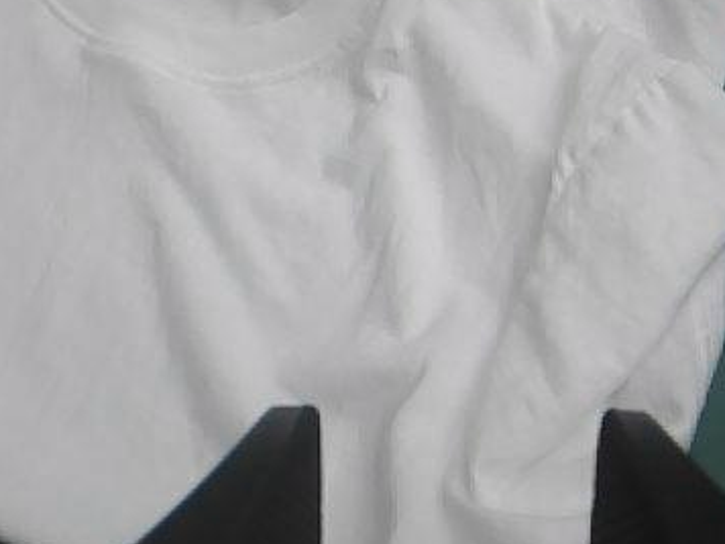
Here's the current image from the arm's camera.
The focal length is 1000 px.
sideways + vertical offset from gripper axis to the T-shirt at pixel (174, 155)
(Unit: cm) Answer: The sideways and vertical offset from the gripper's axis to the T-shirt at pixel (174, 155) is 10.0 centimeters to the left and 3.5 centimeters down.
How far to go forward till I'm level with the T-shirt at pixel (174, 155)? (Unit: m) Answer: The forward distance from the fingertips along the approach axis to the T-shirt at pixel (174, 155) is 0.243 meters.
